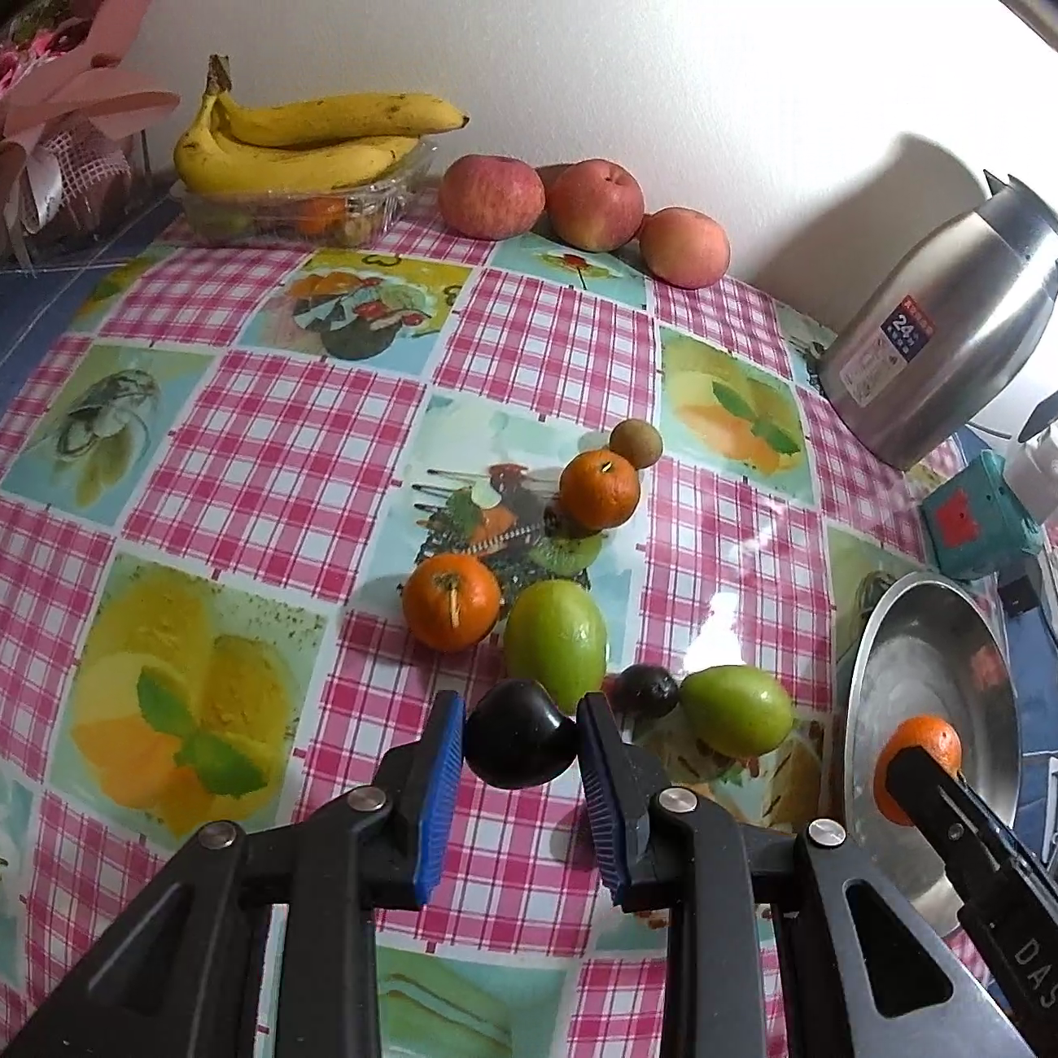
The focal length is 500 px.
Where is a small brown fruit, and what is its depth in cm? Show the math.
Position in the image: (635, 439)
Edge pixels: (616, 426), (659, 457)
Apparent size = sqrt((659 - 616)^2 + (457 - 426)^2) = 53 px
True size: about 2.6 cm
Depth = focal length * true size / apparent size = 500 * 2.6 / 53 = 24.5 cm
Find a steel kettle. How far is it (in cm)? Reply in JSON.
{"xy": [915, 391], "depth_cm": 25.9}
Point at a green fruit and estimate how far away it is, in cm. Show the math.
Position in the image: (553, 637)
Edge pixels: (511, 609), (605, 670)
Apparent size = sqrt((605 - 511)^2 + (670 - 609)^2) = 112 px
True size: about 4.0 cm
Depth = focal length * true size / apparent size = 500 * 4.0 / 112 = 17.9 cm
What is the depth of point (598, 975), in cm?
15.4
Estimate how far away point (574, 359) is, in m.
0.27
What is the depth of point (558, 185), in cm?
29.3
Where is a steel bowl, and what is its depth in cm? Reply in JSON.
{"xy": [929, 655], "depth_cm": 25.0}
